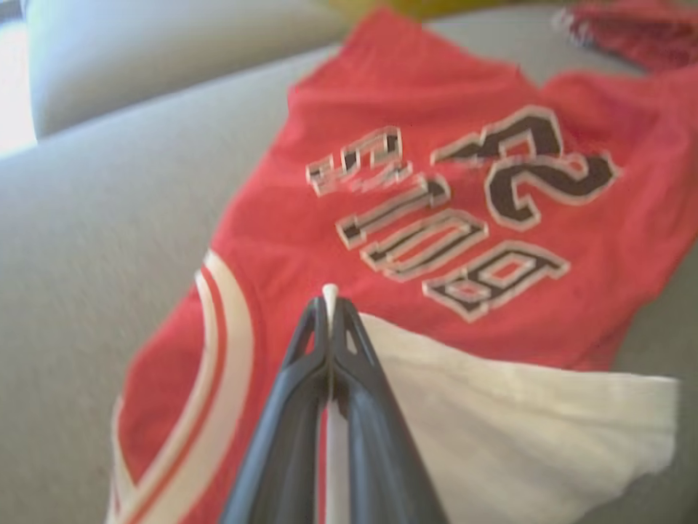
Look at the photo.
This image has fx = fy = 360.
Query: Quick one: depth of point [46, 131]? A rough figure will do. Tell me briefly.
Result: The depth of point [46, 131] is 0.47 m.
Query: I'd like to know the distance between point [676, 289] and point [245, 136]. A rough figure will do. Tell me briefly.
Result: Taking depth into account, point [676, 289] and point [245, 136] are 0.29 m apart.
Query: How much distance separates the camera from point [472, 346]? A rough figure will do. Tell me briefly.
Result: The camera sees point [472, 346] at a depth of 0.15 m.
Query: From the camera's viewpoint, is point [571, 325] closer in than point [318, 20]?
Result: yes
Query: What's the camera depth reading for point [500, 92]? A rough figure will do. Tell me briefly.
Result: The camera is separated from point [500, 92] by 0.22 m.
